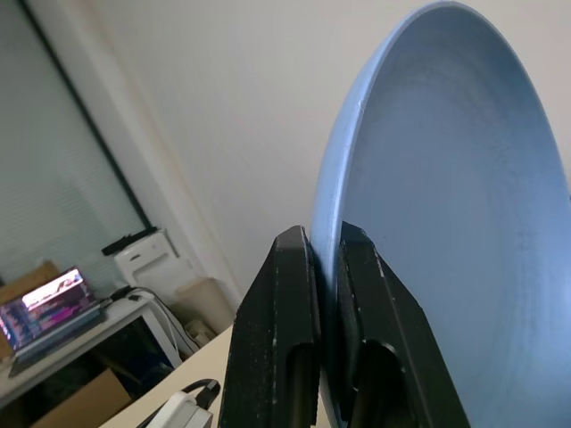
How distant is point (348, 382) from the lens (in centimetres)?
6.5

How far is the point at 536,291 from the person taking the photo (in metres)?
0.186

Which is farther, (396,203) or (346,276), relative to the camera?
(396,203)

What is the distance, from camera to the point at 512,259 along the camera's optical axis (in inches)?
7.39

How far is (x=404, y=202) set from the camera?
133 mm

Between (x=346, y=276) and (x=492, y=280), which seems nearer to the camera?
(x=346, y=276)

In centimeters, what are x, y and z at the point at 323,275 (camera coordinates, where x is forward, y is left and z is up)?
(7.5, -0.9, -1.3)

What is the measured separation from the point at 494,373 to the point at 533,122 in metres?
0.127

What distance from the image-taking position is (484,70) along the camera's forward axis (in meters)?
0.156

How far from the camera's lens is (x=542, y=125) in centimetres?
18.0

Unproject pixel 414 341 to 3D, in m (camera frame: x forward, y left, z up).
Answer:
(0.062, -0.024, -0.023)

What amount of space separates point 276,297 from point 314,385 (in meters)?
0.017

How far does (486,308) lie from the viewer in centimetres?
17.4

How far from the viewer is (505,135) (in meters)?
0.179

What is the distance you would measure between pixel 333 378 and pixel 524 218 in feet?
0.576

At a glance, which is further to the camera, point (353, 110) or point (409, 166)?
point (409, 166)

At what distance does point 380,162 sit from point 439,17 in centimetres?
5.4
